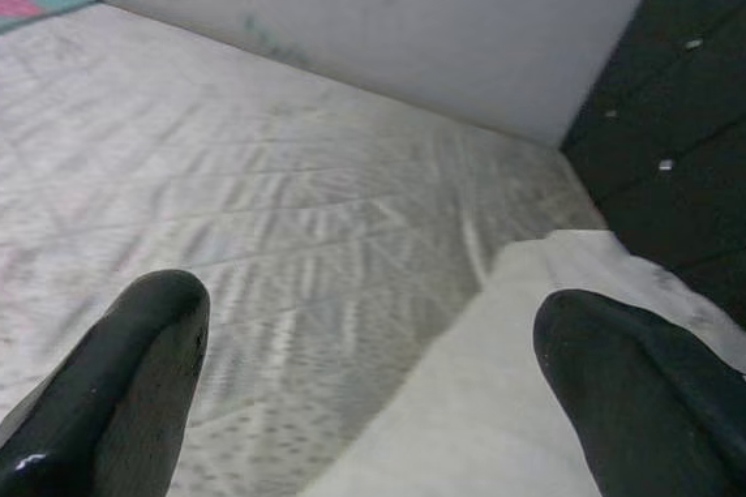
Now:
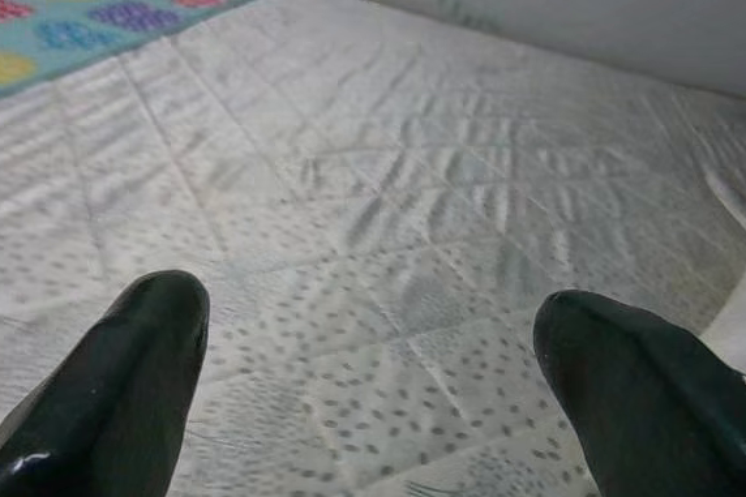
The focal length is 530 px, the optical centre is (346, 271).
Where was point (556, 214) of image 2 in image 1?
[292, 292]
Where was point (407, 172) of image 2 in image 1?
[139, 256]
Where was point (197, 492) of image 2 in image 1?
out of view
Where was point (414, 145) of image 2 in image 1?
[160, 218]
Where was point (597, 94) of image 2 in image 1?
[385, 137]
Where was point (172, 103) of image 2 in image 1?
out of view
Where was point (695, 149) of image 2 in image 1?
[460, 198]
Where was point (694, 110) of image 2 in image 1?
[472, 152]
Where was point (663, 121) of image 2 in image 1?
[439, 167]
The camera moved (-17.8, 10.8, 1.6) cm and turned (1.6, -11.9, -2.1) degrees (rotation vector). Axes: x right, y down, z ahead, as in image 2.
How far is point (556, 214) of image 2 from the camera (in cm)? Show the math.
Match in image 1: (292, 292)
Lens distortion: small
With the camera's turn undone = (292, 292) rotated by (-1.6, 11.9, 2.1) degrees = (401, 307)
Shift in x = 401 − 556 = -155 px
Pixels from centre = 401 − 346 = 55 px
Depth = (focal length × move right − pixels from centre × move ahead) / shift = (530 × (-17.8) − 55 × 1.6) / (-155) = (-9434 − 88) / (-155) = -9522 / (-155) = 61.4 cm
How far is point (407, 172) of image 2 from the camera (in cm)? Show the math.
Match in image 1: (139, 256)
Lens distortion: small
With the camera's turn undone = (139, 256) rotated by (-1.6, 11.9, 2.1) degrees = (258, 266)
Shift in x = 258 − 407 = -149 px
Pixels from centre = 258 − 346 = -88 px
Depth = (focal length × move right − pixels from centre × move ahead) / shift = (530 × (-17.8) − (-88) × 1.6) / (-149) = (-9434 − (-140.8)) / (-149) = -9293.2 / (-149) = 62.4 cm
